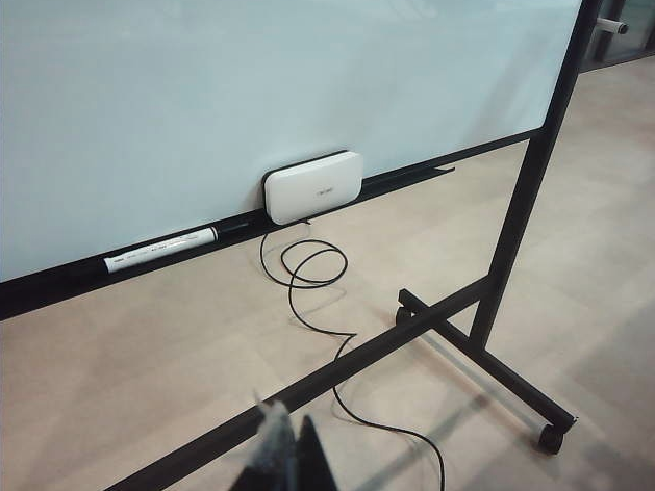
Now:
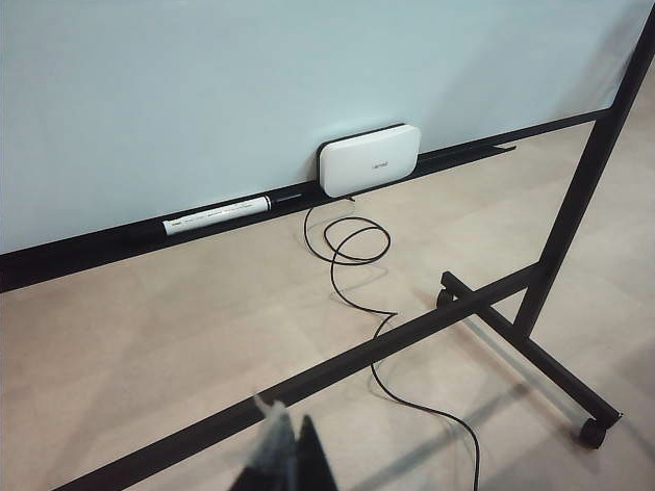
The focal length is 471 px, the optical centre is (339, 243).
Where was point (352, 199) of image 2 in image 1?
[308, 222]
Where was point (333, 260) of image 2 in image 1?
[291, 284]
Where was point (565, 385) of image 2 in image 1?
[522, 393]
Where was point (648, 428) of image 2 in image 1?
[602, 429]
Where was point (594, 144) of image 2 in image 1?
[530, 159]
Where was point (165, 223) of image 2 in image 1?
[106, 260]
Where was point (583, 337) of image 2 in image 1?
[536, 345]
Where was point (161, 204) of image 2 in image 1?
[102, 241]
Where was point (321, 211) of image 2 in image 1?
[277, 236]
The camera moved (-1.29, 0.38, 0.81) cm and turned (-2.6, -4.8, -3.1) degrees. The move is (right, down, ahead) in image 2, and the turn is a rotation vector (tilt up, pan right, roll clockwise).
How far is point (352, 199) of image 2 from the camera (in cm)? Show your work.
In image 1: (308, 222)
Lens distortion: small
Without the rotation = (308, 222) rotated by (2.6, 4.8, 3.1) degrees = (349, 200)
Shift in x = 349 - 352 = -3 px, too small to triangulate
Depth ≈ 179.7 cm
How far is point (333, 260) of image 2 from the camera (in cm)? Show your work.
In image 1: (291, 284)
Lens distortion: small
Without the rotation = (291, 284) rotated by (2.6, 4.8, 3.1) degrees = (329, 261)
Shift in x = 329 - 333 = -4 px, too small to triangulate
Depth ≈ 150.2 cm
